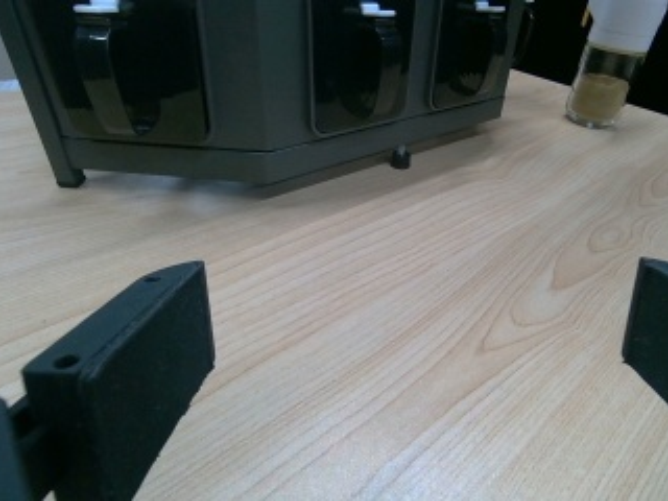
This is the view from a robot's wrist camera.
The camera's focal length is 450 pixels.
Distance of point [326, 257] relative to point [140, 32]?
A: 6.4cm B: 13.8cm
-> B
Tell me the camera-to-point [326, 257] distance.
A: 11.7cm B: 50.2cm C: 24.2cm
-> C
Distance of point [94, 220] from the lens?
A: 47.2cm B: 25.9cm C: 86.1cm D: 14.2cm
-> B
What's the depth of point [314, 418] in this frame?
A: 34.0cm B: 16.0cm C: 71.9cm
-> B
